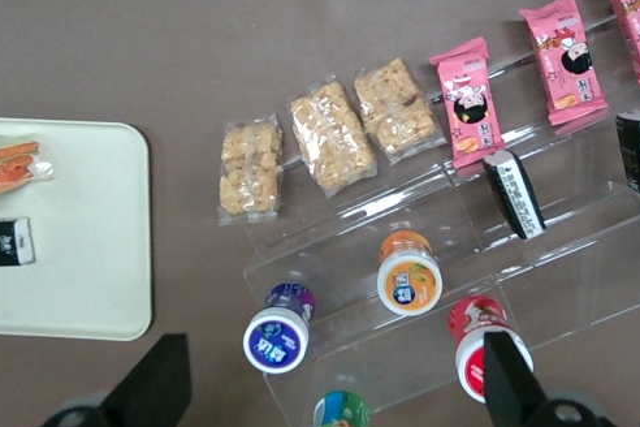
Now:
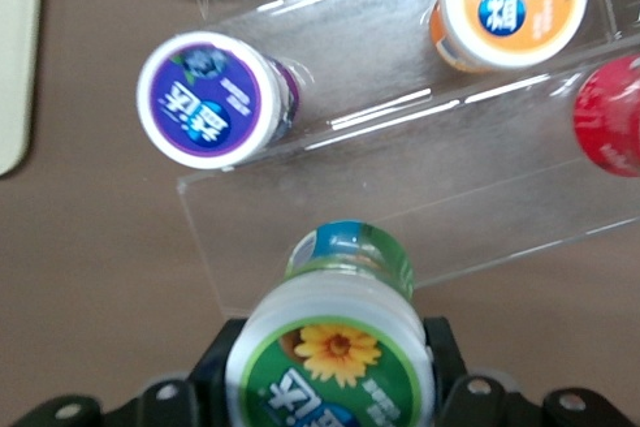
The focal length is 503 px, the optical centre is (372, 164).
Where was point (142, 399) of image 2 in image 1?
on the gripper
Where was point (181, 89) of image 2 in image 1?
[263, 341]
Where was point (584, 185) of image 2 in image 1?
hidden
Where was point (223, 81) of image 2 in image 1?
[282, 336]
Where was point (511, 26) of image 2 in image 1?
[409, 299]
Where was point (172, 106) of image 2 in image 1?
[259, 348]
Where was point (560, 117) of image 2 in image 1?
[443, 323]
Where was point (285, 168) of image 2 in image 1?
[314, 360]
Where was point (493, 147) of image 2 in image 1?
[413, 340]
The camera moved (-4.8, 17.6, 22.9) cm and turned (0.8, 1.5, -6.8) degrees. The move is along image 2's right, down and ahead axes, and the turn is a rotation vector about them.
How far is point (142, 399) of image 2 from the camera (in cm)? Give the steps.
In image 1: it moves with the camera, so can't triangulate
Estimated depth ~ 10.2 cm
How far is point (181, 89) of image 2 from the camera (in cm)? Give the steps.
In image 1: (263, 341)
Lens distortion: small
Without the rotation = (263, 341) rotated by (-0.8, -1.5, 6.8) degrees = (228, 335)
Disparity in y = 335 - 89 = 246 px
Pixels from centre = 335 - 164 = 171 px
Depth = (focal length * move down - pixels from centre * move ahead) / disparity = (503 * 17.6 - 171 * 22.9) / 246 = (8852.8 - 3915.9) / 246 = 4936.9 / 246 = 20.1 cm
